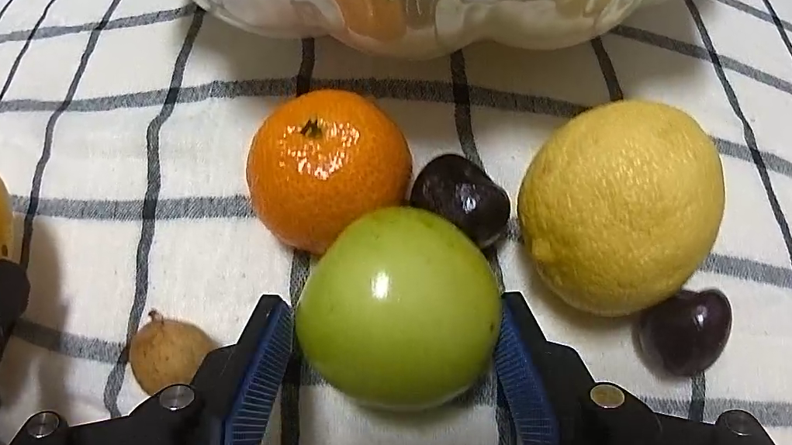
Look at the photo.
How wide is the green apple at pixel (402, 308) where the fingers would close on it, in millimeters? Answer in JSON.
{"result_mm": 45}

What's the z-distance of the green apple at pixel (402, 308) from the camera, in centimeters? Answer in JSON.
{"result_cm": 9.4}

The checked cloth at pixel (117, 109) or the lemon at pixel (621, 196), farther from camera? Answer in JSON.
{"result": "checked cloth"}

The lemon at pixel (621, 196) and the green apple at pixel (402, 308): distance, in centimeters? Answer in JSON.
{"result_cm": 5.3}

